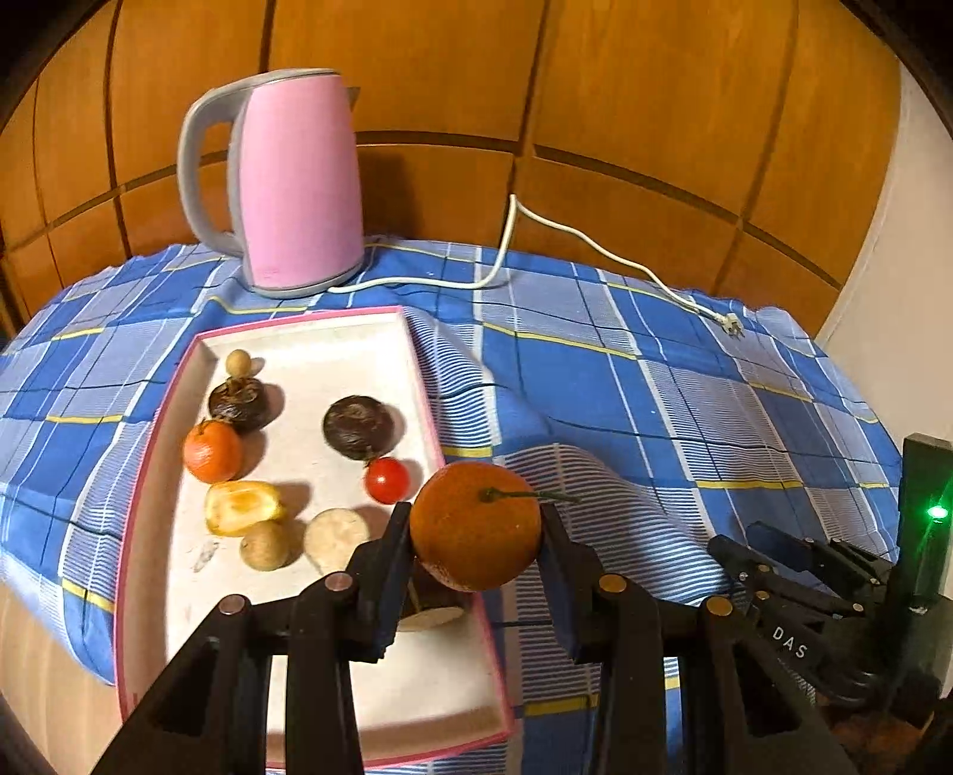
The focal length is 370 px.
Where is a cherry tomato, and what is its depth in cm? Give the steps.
Location: (385, 477)
Opposite edges: (387, 457), (387, 504)
Apparent span = 504 - 457 = 47 px
True span ≈ 2.5 cm
Distance = focal length × true span / apparent span = 370 × 2.5 / 47 = 19.7 cm
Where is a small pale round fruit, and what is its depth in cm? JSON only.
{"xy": [266, 547], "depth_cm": 14.7}
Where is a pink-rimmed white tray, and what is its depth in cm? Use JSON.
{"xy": [435, 695], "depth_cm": 13.1}
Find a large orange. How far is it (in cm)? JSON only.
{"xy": [475, 545], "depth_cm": 9.5}
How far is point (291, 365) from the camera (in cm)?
26.8
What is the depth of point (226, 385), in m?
0.206
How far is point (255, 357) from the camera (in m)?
0.269
